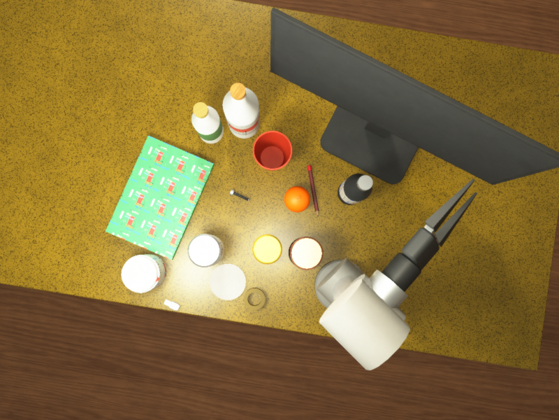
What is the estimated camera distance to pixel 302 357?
228.6cm

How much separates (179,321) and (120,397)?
1.180 ft

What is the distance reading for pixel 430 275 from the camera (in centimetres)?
142.4

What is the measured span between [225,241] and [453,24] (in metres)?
1.502

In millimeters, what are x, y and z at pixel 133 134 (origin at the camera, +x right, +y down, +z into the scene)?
(-353, -181, 1431)

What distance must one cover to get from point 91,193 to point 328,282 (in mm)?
616

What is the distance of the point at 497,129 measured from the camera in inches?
39.07

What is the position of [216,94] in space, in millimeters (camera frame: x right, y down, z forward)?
(-153, -280, 1440)

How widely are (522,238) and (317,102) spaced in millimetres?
593

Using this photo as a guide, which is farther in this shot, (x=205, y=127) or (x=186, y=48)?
(x=186, y=48)

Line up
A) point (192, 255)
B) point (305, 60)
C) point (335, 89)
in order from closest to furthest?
point (305, 60), point (335, 89), point (192, 255)

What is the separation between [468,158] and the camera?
122.0 centimetres

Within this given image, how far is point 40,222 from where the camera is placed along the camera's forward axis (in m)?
1.414

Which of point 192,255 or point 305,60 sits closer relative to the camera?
point 305,60

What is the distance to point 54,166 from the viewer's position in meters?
1.423

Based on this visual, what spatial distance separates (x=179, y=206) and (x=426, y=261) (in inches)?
23.92

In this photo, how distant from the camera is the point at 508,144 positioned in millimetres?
1032

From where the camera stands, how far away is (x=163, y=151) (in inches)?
55.38

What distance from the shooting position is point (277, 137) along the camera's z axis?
135.5cm

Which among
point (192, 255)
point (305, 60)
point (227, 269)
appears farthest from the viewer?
point (227, 269)

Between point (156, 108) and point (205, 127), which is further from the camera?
point (156, 108)

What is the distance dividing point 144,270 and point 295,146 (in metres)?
0.460

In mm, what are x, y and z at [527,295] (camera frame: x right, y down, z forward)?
(594, 205, 1426)
